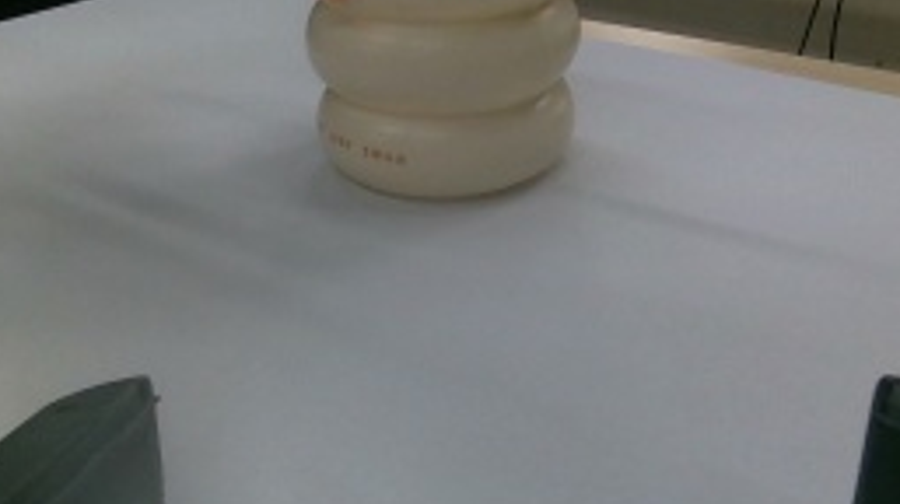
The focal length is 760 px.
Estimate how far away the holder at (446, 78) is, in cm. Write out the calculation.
Real size ≈ 8.9 cm
Opposite edges: (316, 68), (565, 68)
Apparent size = 565 − 316 = 249 px
Depth = focal length × real size ÷ apparent size = 760 × 8.9 ÷ 249 = 27.2 cm
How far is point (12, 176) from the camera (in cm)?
32.3
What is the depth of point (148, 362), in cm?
22.0
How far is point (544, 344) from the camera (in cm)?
21.7
